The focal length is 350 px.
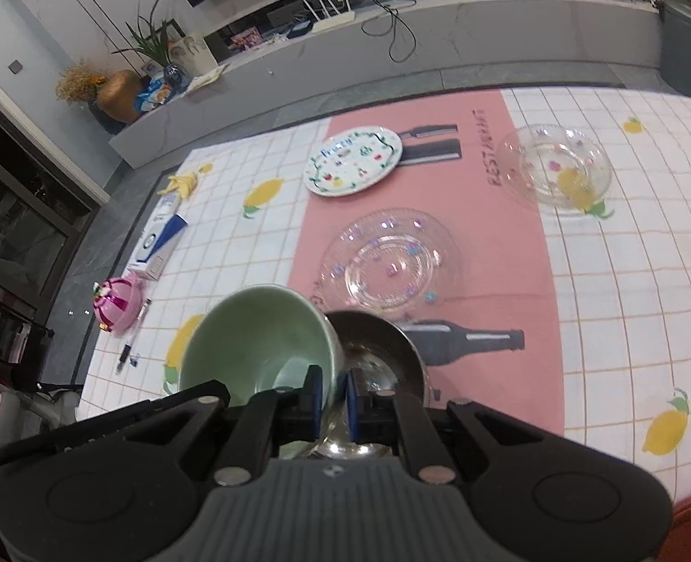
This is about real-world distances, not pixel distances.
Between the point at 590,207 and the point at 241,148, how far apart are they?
0.608 metres

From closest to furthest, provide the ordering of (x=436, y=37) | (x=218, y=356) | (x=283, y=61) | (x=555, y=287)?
(x=218, y=356)
(x=555, y=287)
(x=436, y=37)
(x=283, y=61)

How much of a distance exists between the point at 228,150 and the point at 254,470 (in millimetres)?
718

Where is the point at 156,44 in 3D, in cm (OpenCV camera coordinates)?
(-98.2, -126.1, 132.2)

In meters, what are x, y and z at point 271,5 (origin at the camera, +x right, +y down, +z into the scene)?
(-0.342, -1.343, 1.273)

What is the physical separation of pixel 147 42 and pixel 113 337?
172.0 cm

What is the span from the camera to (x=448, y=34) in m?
1.107

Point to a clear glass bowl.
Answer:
(558,168)

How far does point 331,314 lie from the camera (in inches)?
9.81

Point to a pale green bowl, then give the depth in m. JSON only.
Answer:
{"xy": [258, 338], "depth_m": 0.182}

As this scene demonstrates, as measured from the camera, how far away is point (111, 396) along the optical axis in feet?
1.430

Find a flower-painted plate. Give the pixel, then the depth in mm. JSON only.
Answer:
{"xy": [353, 161], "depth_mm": 473}

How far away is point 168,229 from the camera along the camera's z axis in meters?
0.538

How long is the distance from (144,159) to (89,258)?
2.464 feet

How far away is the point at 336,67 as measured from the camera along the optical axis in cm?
132.9

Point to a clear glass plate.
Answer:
(388, 263)

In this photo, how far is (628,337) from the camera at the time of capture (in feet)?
0.774

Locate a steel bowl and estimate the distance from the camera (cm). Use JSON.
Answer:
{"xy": [379, 347], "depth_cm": 23.5}

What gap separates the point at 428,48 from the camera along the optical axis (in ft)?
3.870

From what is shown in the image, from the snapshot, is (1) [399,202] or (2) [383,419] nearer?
(2) [383,419]

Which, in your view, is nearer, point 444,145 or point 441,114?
point 444,145

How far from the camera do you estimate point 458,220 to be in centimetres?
36.7
